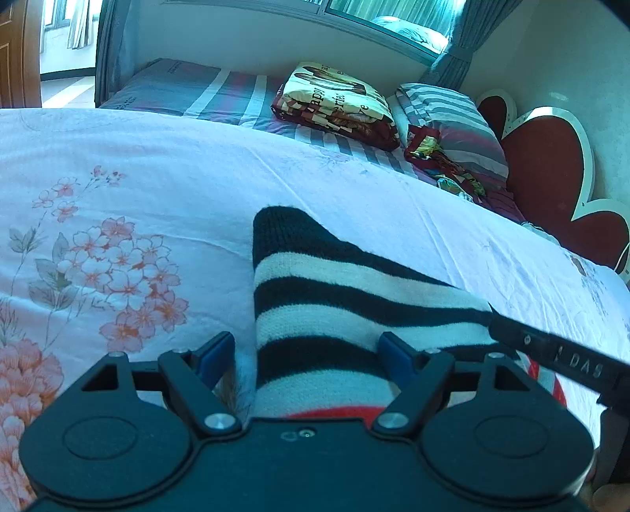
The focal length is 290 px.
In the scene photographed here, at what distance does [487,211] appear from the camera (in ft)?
1.302

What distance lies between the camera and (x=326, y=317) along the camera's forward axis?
5.34 inches

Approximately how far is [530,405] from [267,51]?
1.710 m

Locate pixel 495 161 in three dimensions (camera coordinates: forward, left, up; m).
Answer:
(1.051, -0.845, 0.474)

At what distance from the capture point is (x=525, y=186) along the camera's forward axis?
3.738 feet

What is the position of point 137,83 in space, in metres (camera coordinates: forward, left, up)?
(0.928, 0.733, 0.796)

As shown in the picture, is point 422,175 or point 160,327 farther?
point 422,175

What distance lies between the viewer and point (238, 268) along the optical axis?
18.9cm

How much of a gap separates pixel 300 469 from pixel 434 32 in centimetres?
237.6

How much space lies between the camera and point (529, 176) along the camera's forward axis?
3.657 ft

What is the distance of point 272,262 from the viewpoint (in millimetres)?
156

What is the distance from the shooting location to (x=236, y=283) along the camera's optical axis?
0.593 ft

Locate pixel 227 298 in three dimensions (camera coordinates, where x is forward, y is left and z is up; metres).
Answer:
(0.172, 0.047, -0.019)

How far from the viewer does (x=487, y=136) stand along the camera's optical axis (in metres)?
1.033

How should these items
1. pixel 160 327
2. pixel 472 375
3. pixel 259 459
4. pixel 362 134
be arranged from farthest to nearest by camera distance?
pixel 362 134 → pixel 160 327 → pixel 472 375 → pixel 259 459

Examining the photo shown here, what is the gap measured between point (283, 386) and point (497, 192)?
1450 mm

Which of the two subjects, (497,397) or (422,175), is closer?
(497,397)

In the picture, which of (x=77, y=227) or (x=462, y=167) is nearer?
(x=77, y=227)

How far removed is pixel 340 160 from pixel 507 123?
1.596 meters

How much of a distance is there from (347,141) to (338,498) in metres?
1.084

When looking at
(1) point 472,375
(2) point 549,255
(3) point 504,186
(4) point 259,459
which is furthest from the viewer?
(3) point 504,186

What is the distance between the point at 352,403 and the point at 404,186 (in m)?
0.296

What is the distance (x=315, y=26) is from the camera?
1.174 m
